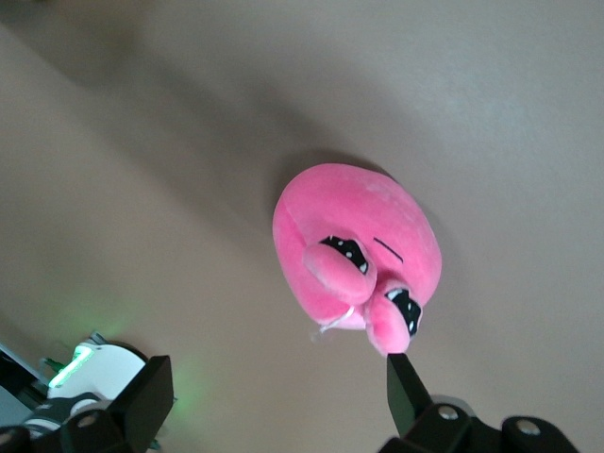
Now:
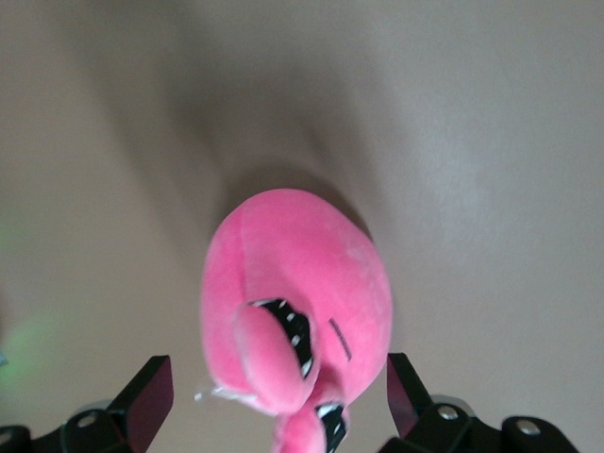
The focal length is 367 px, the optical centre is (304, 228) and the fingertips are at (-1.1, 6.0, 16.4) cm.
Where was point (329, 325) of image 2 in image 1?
[375, 242]
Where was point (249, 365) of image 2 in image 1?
[322, 277]
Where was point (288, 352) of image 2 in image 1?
[344, 260]
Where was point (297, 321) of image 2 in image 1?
[346, 244]
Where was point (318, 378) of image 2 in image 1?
[379, 276]
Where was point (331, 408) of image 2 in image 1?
[397, 292]
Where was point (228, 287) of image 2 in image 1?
[296, 250]
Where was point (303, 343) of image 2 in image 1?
[356, 255]
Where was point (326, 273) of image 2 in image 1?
[356, 208]
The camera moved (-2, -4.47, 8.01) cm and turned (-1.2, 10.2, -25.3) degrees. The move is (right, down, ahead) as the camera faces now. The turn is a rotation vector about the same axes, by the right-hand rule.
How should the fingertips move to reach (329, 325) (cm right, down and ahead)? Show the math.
Match in image 1: (375, 242)
Lens distortion: small
Corrected for the turn = (375, 242) rotated by (1.2, -10.2, 25.3) degrees = (300, 249)
Shift in y = 249 - 325 = -76 px
Pixels from centre = 249 - 228 = 21 px
Depth = (focal length * move down - pixels from centre * move ahead) / shift = (367 * (-4.47) - 21 * 8.01) / (-76) = (-1640.49 - 168.21) / (-76) = -1808.7 / (-76) = 23.8 cm
Right of the camera = (x - centre x) * depth / focal length = (329 - 304) * 23.8 / 367 = 1.6 cm
Down from the camera = (y - centre y) * depth / focal length = (325 - 228) * 23.8 / 367 = 6.3 cm
From the fingertips = (right, down, depth) - fingertips = (1.6, 6.3, 23.8) - (-1.1, 6.0, 16.4) = (2.7, 0.3, 7.4) cm
Between the fingers? no
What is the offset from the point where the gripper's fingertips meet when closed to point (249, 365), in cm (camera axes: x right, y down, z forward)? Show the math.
Match in image 1: (322, 277)
Lens distortion: small
Corrected for the turn = (322, 277) rotated by (1.2, -10.2, 25.3) degrees = (237, 259)
Shift in y = 259 - 365 = -106 px
Pixels from centre = 259 - 228 = 31 px
Depth = (focal length * move down - pixels from centre * move ahead) / shift = (367 * (-4.47) - 31 * 8.01) / (-106) = (-1640.49 - 248.31) / (-106) = -1888.8 / (-106) = 17.8 cm
Right of the camera = (x - centre x) * depth / focal length = (249 - 304) * 17.8 / 367 = -2.7 cm
Down from the camera = (y - centre y) * depth / focal length = (365 - 228) * 17.8 / 367 = 6.6 cm
From the fingertips = (right, down, depth) - fingertips = (-2.7, 6.6, 17.8) - (-1.1, 6.0, 16.4) = (-1.6, 0.6, 1.4) cm
Between the fingers? maybe
